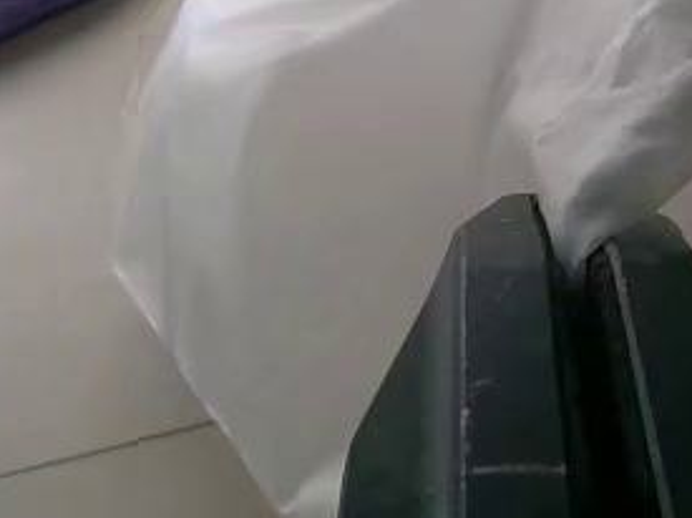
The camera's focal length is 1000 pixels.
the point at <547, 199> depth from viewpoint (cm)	8
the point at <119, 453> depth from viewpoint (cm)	24
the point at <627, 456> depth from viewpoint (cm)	6
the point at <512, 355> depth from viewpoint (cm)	7
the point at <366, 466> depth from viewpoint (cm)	7
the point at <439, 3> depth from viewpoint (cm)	14
